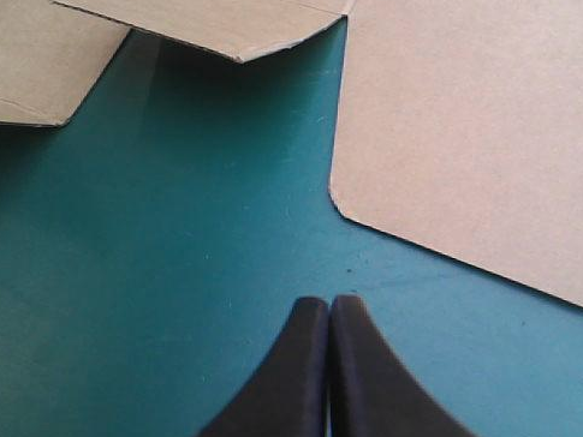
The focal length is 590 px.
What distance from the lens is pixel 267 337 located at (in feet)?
0.741

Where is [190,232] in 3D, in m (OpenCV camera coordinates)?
(-0.041, 0.005, 0.245)

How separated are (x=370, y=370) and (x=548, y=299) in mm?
153

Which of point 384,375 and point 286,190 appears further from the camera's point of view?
point 286,190

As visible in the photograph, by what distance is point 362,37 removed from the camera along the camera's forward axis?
0.880 feet

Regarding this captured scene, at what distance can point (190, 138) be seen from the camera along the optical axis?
0.260 metres

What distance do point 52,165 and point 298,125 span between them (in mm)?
108

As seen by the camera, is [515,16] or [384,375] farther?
[515,16]

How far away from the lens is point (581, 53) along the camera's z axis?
25.4 cm

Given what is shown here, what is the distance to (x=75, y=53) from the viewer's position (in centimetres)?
28.3

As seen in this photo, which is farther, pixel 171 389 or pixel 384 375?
pixel 171 389

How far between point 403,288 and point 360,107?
3.22 inches

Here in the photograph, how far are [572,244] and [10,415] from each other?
0.218m

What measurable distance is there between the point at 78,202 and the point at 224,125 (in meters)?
0.069

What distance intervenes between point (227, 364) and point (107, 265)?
6.4 cm

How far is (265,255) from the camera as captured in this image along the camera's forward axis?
0.237 metres

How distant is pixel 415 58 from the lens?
261 mm

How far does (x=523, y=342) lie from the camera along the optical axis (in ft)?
0.702

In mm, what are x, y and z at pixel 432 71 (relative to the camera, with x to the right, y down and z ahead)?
(62, -65, 258)

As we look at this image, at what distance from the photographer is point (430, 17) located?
26.8 centimetres

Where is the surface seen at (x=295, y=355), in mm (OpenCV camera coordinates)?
(1, 21, 95)
